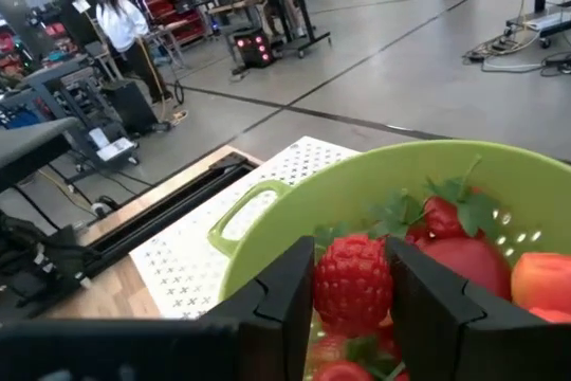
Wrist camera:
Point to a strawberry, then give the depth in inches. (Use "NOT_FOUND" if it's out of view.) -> x=351, y=279, 3.6 inches
